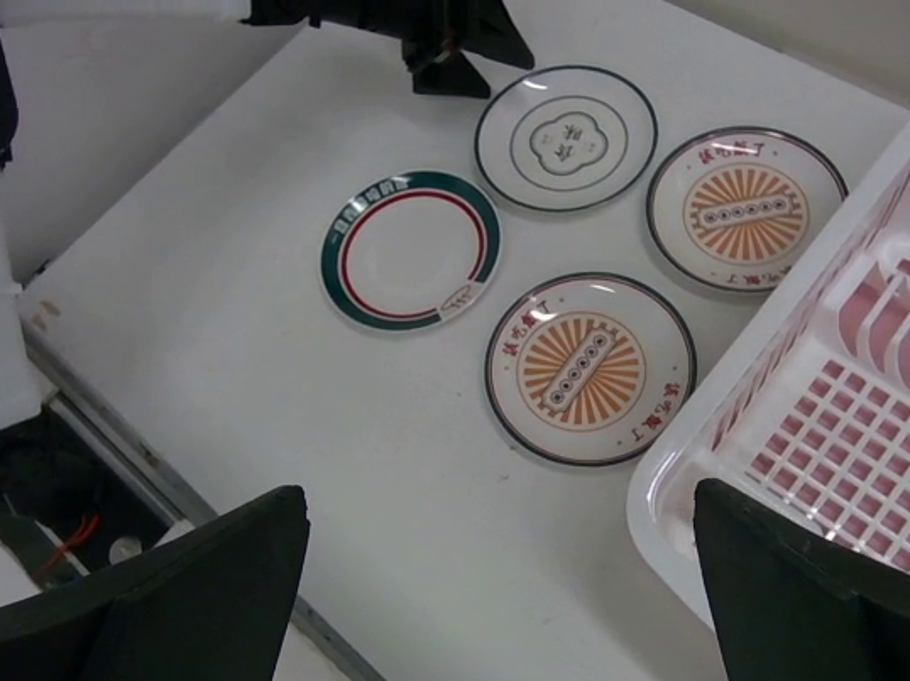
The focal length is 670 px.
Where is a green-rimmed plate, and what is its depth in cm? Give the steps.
Position in the image: (411, 245)
Endpoints: (323, 250), (499, 250)
Apparent span = 499 - 323 = 176 px
Physical span: about 17.5 cm
Depth = focal length * physical span / apparent span = 670 * 17.5 / 176 = 66.6 cm
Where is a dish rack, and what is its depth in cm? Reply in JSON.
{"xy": [882, 406], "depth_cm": 52.6}
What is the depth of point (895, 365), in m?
0.512
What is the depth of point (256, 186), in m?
0.704
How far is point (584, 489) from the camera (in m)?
0.549
